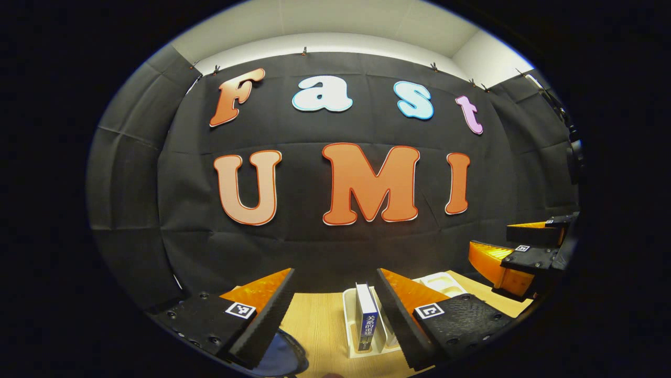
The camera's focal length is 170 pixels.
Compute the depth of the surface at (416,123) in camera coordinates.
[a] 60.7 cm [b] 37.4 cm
a
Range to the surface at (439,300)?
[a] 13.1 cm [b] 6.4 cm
b
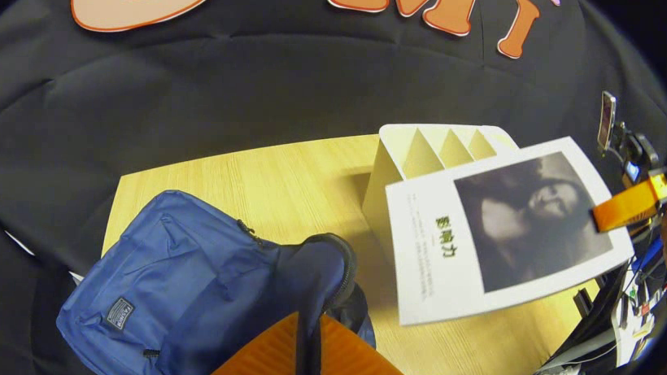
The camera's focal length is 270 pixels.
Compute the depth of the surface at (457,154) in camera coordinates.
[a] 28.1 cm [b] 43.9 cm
b
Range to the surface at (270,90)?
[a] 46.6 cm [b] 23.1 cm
a
